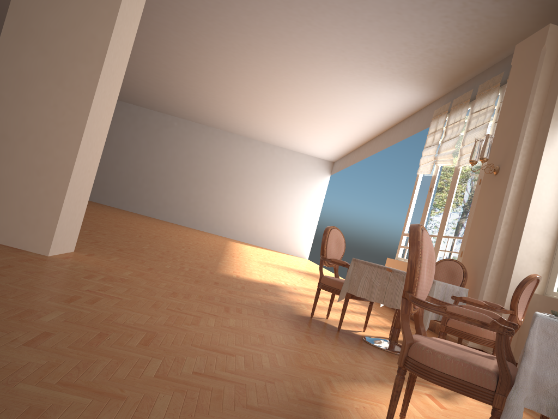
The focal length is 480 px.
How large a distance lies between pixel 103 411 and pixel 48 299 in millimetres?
1406

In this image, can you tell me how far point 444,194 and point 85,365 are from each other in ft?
21.7

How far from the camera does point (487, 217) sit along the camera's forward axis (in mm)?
5009

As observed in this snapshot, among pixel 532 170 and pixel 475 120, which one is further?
pixel 475 120

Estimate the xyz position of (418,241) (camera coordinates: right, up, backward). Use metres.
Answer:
(0.60, -0.11, -2.09)

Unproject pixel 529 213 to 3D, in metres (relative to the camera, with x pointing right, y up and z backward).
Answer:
(2.39, 0.02, -4.60)

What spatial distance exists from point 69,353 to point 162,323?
95cm

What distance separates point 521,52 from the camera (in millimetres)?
5252

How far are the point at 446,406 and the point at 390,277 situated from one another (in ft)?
4.30

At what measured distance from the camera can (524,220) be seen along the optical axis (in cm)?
462

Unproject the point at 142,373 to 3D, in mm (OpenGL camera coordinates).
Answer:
(-572, -662, -2026)

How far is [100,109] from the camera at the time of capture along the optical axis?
4.47 m

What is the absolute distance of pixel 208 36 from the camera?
930 centimetres

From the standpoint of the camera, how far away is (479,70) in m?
7.57

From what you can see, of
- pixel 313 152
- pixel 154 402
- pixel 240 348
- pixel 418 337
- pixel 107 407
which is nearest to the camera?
pixel 107 407

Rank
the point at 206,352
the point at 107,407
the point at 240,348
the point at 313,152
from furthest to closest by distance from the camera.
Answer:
the point at 313,152 → the point at 240,348 → the point at 206,352 → the point at 107,407

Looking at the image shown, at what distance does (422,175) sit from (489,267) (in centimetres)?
417

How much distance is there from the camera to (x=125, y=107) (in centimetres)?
1858

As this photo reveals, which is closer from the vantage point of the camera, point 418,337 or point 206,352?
point 418,337

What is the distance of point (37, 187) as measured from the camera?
417 cm

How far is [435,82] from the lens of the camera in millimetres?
8545

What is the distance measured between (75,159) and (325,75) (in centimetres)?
654

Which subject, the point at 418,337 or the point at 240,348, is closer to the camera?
the point at 418,337
